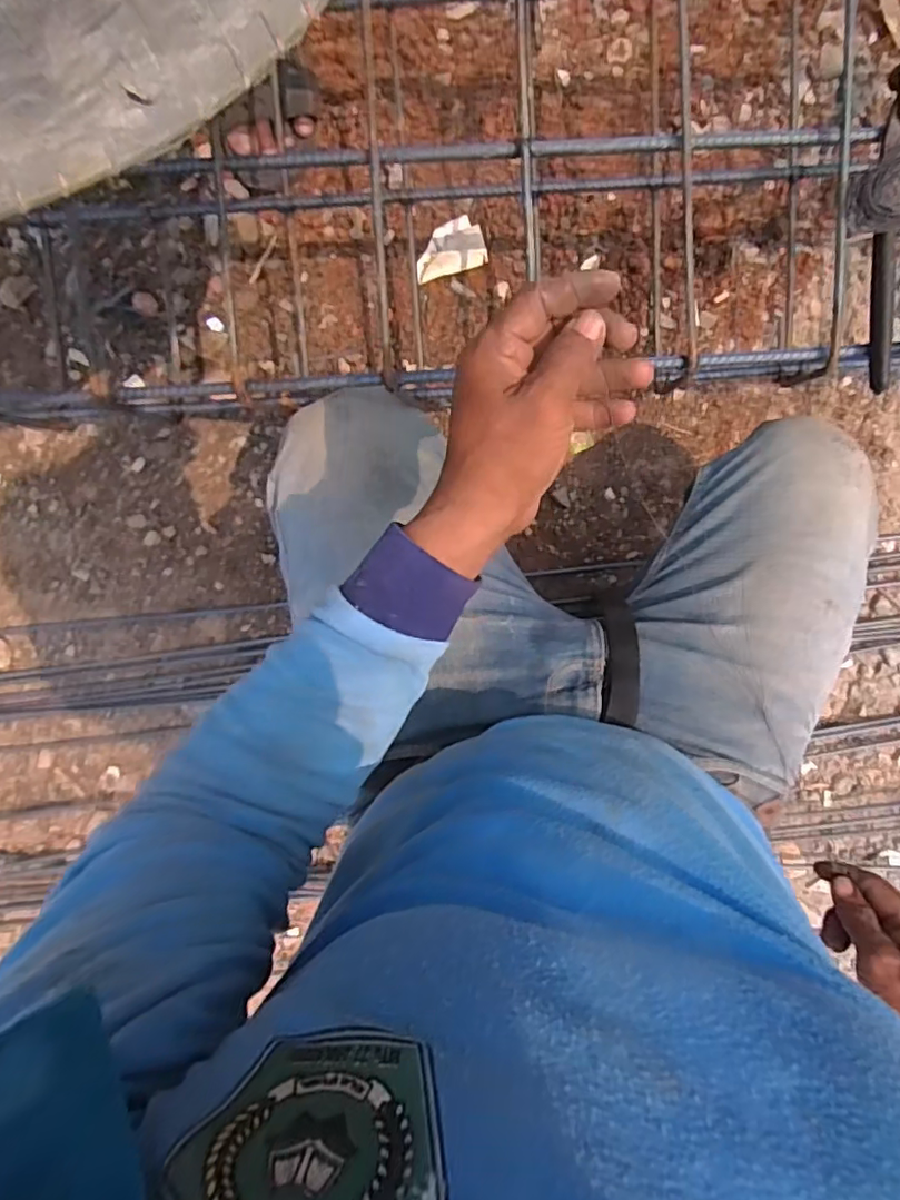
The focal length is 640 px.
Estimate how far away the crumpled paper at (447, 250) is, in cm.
71.5
